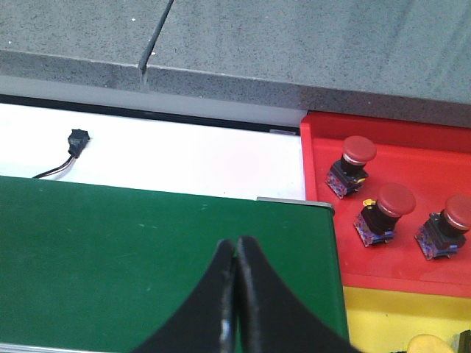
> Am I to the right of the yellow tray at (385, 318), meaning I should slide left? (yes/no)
no
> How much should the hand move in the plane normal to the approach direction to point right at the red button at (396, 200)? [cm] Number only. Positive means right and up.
[16.1, -8.6]
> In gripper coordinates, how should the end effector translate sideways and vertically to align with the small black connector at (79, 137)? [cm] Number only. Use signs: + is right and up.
[-20.5, -5.9]
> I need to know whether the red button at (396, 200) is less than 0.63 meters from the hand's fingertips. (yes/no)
yes
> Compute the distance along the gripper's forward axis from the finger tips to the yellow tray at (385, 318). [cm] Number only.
18.4
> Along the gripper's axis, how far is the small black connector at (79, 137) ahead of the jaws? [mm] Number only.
366
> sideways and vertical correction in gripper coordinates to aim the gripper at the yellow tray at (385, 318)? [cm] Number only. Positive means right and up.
[14.8, -19.4]
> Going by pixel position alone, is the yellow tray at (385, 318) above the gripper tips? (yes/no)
no
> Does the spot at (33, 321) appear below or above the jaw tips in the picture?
below
